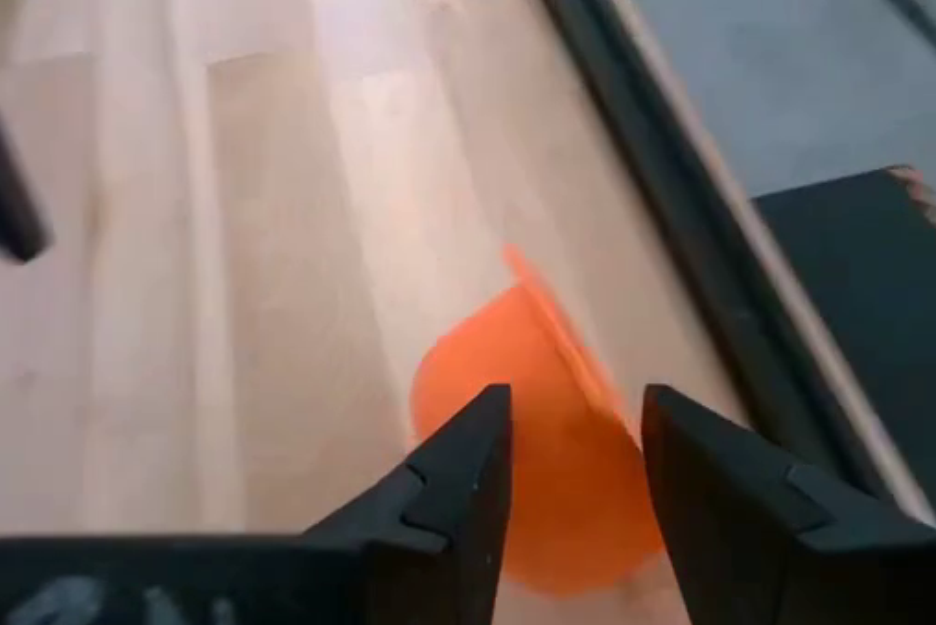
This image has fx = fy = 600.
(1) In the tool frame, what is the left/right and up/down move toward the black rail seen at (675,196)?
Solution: Aligning the claw with the black rail seen at (675,196) in the end effector's frame takes 3.9 cm to the right and 2.6 cm up.
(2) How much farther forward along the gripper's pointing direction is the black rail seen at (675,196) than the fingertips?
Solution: The black rail seen at (675,196) is 10.1 cm ahead.
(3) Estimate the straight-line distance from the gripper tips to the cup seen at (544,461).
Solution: 0.9 cm from the fingertips.
